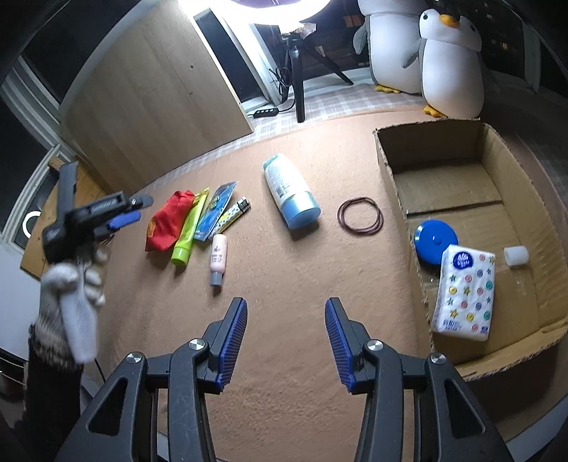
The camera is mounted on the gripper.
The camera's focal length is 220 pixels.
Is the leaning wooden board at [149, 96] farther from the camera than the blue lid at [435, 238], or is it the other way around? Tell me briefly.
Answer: My answer is the leaning wooden board.
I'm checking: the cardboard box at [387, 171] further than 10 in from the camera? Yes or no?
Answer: no
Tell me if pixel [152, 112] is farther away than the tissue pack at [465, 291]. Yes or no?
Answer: yes
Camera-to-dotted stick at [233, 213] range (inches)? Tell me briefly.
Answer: Roughly 12.3 in from the viewpoint.
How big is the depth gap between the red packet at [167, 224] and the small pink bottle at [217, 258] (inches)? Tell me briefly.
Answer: Roughly 2.0 in.
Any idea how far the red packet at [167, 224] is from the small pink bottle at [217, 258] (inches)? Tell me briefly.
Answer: Looks like 5.2 in.
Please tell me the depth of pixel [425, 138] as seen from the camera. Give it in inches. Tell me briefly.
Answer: I'd estimate 8.0 in.
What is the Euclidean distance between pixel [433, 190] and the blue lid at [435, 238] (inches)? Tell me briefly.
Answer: Close to 2.9 in.
